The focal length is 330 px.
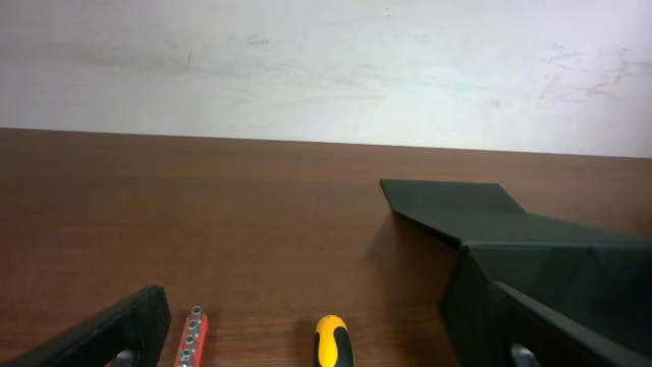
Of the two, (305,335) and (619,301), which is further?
(619,301)

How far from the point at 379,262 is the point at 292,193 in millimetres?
167

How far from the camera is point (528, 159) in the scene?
26.36 inches

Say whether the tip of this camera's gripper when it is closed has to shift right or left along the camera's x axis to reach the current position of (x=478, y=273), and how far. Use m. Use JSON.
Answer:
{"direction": "right", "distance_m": 0.120}

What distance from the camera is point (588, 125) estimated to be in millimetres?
687

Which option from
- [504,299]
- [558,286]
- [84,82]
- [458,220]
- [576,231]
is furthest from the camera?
[84,82]

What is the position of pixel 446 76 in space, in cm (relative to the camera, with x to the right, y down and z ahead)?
(21.7, -19.6, 60.1)

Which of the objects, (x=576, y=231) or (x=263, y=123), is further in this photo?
(x=263, y=123)

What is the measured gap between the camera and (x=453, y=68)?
595 mm

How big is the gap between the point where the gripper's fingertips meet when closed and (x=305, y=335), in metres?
0.20

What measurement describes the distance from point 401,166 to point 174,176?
1.205ft

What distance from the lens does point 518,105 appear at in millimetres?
645

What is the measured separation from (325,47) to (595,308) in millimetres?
499

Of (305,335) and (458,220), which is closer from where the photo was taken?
(305,335)

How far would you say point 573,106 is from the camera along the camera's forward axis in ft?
2.17

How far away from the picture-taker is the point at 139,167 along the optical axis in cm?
49.0

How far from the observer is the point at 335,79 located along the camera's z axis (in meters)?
0.58

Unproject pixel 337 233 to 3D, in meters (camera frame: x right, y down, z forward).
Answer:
(0.012, 0.060, 0.401)

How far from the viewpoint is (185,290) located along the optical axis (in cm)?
30.6

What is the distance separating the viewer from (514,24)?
1.860 ft

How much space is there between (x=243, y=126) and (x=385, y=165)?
26.7 centimetres

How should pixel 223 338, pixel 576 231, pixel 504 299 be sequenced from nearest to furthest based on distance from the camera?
pixel 504 299 → pixel 223 338 → pixel 576 231

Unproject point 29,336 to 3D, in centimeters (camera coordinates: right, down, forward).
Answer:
(-23.0, 11.7, 25.2)

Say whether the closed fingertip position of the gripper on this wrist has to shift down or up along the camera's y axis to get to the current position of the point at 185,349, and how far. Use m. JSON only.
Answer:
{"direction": "down", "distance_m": 0.086}

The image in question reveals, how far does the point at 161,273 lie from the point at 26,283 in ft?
0.36

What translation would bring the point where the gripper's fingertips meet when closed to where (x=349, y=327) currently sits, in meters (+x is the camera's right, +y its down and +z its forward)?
(0.020, 0.091, 0.193)

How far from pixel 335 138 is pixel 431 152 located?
0.625 ft
